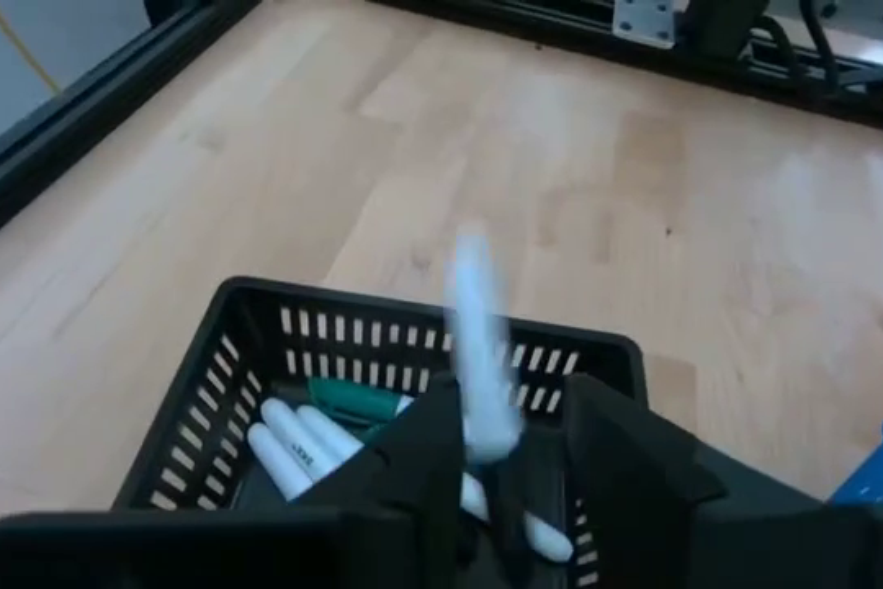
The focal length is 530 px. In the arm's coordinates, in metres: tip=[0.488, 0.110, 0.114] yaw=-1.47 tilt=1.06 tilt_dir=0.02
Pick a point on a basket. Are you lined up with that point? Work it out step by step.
Basket: pixel (244, 385)
Spot straight below the gripper: (447, 553)
Gap right in the image ~ -0.083 m
Gap up in the image ~ 0.052 m
Image right, in the arm's axes = (cos(yaw), sin(yaw)) = (cos(-1.47), sin(-1.47)) = (0.101, -0.995)
Image up, in the arm's axes = (-sin(yaw), cos(yaw)) = (0.995, 0.101)
Move = gap right * image right + gap up * image up = -0.083 * (0.101, -0.995) + 0.052 * (0.995, 0.101) = (0.043, 0.088) m
Target = tip + move = (0.488, 0.110) + (0.043, 0.088) = (0.531, 0.198) m
Length of the move = sqrt(0.043**2 + 0.088**2) = 0.098 m
Lined up (within 0.02 m)? 0.098 >= 0.02, so no
